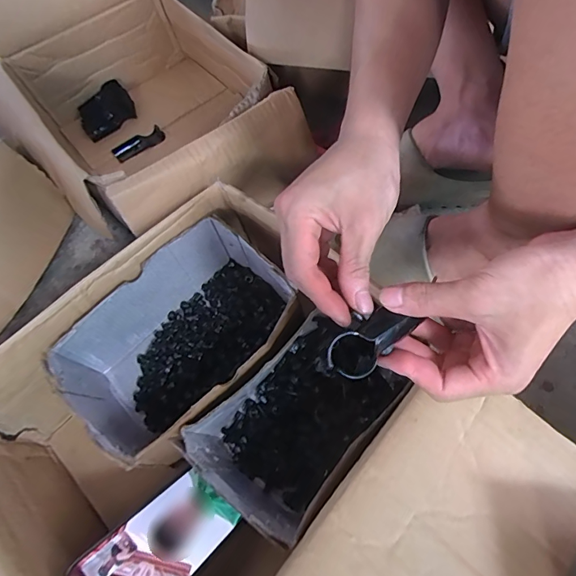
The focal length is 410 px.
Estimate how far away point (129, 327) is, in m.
0.37
